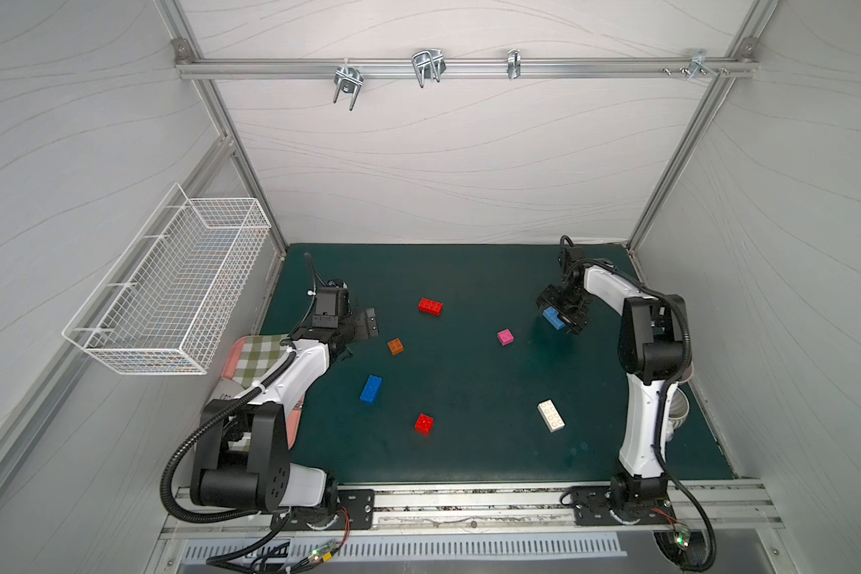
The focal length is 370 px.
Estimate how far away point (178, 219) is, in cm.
74.0
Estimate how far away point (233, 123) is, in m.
0.931
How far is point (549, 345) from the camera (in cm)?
102.5
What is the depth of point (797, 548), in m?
0.717
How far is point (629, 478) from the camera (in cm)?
65.9
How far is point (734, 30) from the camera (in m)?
0.807
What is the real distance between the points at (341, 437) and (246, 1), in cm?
94.8
